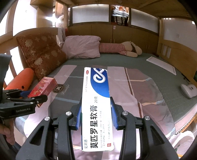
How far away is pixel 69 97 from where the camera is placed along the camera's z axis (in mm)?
358

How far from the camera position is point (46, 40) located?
20.53 inches

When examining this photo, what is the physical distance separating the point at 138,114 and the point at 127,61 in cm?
65.0

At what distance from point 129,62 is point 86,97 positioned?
769 millimetres

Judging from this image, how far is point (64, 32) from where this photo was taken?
3.254 feet

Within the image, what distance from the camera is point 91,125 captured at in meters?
0.080

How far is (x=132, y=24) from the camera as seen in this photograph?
1.034 metres

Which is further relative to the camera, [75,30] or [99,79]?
[75,30]

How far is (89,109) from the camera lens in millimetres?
91

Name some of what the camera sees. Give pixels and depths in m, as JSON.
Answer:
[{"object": "white carton", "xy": [97, 108], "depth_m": 0.094}]

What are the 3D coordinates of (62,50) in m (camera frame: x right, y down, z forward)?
(-0.382, -0.315, 0.713)

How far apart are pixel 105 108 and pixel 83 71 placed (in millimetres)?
510

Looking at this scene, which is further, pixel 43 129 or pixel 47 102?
pixel 47 102

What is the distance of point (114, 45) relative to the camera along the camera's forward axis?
3.248 feet

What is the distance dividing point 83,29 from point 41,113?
1396 millimetres

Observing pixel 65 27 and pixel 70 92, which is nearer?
pixel 70 92

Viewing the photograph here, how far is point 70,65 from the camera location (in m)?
0.670

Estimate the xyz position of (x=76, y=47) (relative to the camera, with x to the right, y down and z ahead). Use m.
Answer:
(-0.254, -0.390, 0.838)
